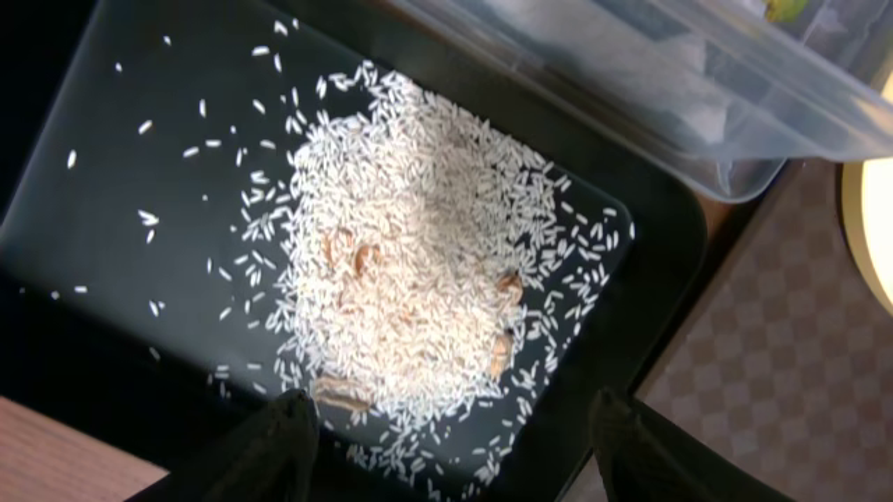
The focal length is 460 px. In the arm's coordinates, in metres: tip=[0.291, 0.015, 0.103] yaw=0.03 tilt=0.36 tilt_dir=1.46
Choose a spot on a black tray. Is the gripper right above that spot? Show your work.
Black tray: at (63, 350)
Going straight down, the gripper lands at: (434, 304)
Gap right in the image: about -0.159 m
Gap up in the image: about -0.020 m
Image right, in the arm's axes = (cos(yaw), sin(yaw)) = (cos(0.03), sin(0.03)) = (1.000, 0.030)
Image up, in the arm's axes = (-sin(yaw), cos(yaw)) = (-0.030, 1.000)
Move = gap right * image right + gap up * image up = -0.159 * (1.000, 0.030) + (-0.020) * (-0.030, 1.000) = (-0.158, -0.025) m
Goal = tip + move = (0.291, 0.015) + (-0.158, -0.025) = (0.133, -0.010) m
Length of the move = sqrt((-0.158)^2 + (-0.025)^2) = 0.160 m
Lined up (within 0.02 m)? 0.160 >= 0.02, so no
